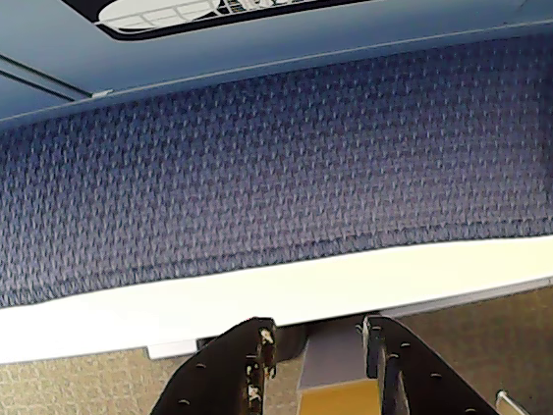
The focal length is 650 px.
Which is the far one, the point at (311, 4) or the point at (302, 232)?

the point at (302, 232)

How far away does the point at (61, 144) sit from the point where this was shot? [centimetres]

33.0 centimeters

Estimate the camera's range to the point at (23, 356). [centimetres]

34.6 centimeters

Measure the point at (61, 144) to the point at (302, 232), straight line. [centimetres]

13.1 centimeters

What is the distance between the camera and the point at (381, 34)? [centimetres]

28.8 centimeters

